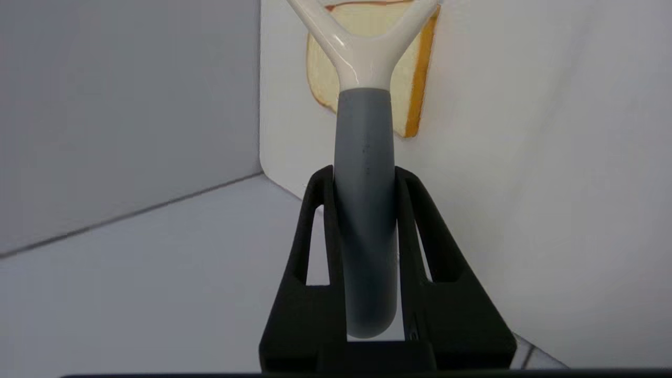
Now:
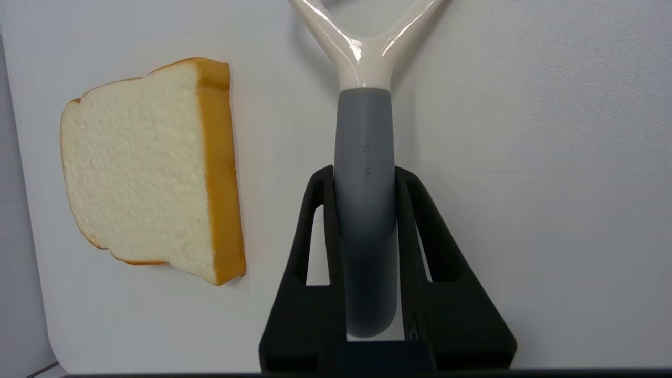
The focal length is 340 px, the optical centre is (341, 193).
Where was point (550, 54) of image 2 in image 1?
[657, 35]
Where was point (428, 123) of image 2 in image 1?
[565, 63]
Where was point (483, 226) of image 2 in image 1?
[578, 128]
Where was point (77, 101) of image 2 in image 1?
[328, 7]
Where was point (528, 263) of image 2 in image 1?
[596, 152]
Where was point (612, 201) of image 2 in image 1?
[658, 125]
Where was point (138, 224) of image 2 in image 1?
hidden
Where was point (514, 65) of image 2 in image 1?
[632, 38]
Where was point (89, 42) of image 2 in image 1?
out of view
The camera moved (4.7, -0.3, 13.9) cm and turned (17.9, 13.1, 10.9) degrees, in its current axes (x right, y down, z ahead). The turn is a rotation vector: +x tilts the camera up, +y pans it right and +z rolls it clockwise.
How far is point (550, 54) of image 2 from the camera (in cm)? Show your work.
Match in image 1: (657, 35)
Lens distortion: small
With the camera's turn undone = (657, 35) rotated by (-17.9, -13.1, -10.9) degrees = (498, 127)
Shift in y = 127 − 54 = 73 px
Pixels from centre = 127 − 193 = -66 px
Depth = (focal length × move down − pixels from centre × move ahead) / shift = (340 × (-0.3) − (-66) × 13.9) / 73 = (-102 − (-917.4)) / 73 = 815.4 / 73 = 11.2 cm
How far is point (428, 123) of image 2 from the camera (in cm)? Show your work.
Match in image 1: (565, 63)
Lens distortion: small
With the camera's turn undone = (565, 63) rotated by (-17.9, -13.1, -10.9) degrees = (441, 156)
Shift in y = 156 − 123 = 33 px
Pixels from centre = 156 − 193 = -37 px
Depth = (focal length × move down − pixels from centre × move ahead) / shift = (340 × (-0.3) − (-37) × 13.9) / 33 = (-102 − (-514.3)) / 33 = 412.3 / 33 = 12.5 cm
